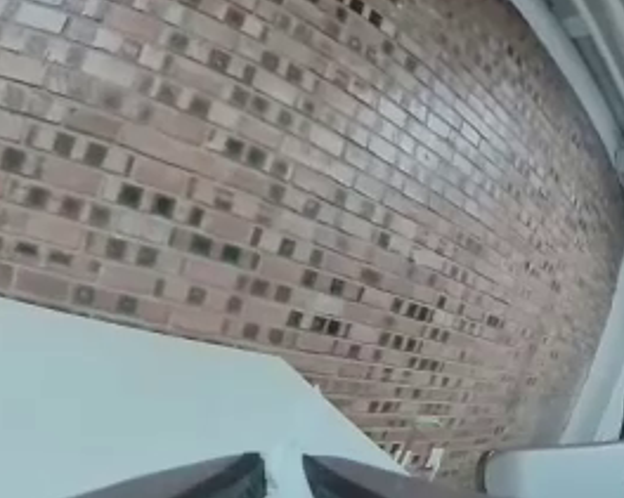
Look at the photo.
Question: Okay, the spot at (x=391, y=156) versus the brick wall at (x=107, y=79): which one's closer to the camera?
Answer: the brick wall at (x=107, y=79)

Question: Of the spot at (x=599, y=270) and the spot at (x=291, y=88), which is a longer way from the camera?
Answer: the spot at (x=599, y=270)

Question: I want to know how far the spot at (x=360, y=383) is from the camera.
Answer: 110.7 centimeters

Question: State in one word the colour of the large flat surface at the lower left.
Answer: White

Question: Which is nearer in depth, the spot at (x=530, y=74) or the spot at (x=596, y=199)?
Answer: the spot at (x=530, y=74)

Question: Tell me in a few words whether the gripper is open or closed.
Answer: Slightly open

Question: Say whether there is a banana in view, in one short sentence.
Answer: No, there is no banana in view.

